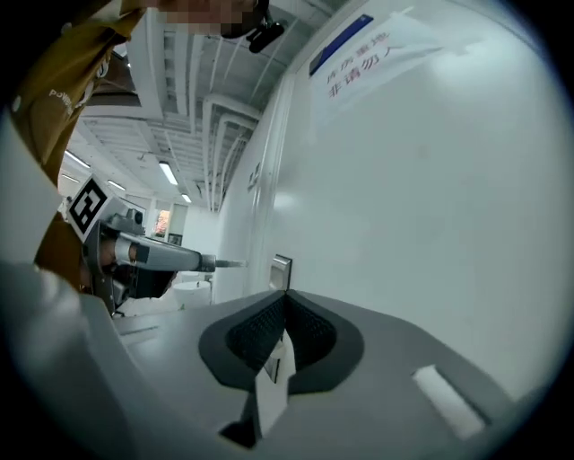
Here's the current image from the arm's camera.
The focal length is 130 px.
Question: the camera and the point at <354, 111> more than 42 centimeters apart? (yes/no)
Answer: No

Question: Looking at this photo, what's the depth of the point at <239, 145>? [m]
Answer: About 1.318 meters

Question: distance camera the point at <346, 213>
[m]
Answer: About 0.164 meters

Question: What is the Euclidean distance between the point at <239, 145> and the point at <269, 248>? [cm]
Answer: About 145.2 centimeters

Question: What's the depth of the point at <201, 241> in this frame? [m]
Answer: About 4.064 meters

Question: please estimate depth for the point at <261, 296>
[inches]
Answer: About 3.7 inches

